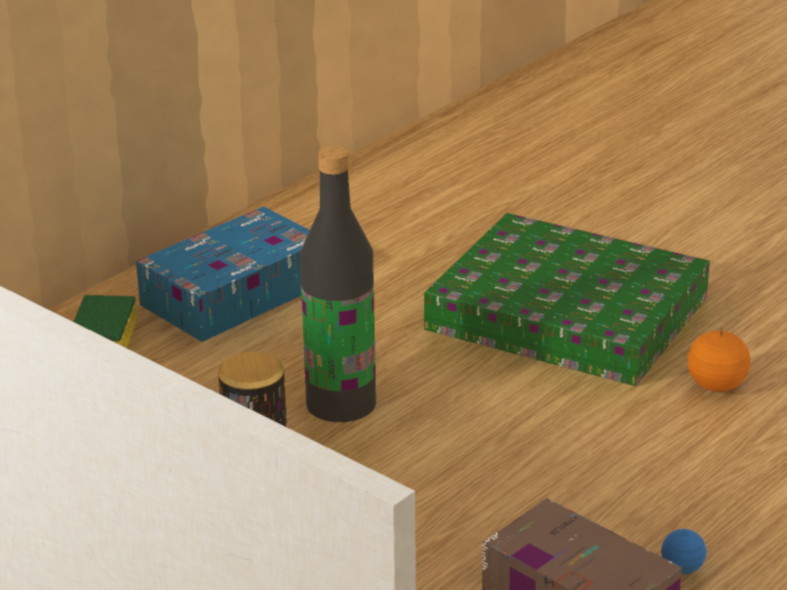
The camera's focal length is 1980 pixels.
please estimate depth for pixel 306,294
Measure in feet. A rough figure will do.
7 ft
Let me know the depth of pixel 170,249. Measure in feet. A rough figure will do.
8 ft
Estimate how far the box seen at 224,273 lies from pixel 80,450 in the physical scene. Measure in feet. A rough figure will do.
3 ft
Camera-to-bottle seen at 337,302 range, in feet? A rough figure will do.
7 ft
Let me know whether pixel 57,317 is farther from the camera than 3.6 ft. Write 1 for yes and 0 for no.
1
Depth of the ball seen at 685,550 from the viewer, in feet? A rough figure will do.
6 ft
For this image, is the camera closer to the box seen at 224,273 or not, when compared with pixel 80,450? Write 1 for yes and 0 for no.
0
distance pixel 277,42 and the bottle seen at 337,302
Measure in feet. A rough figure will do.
2 ft
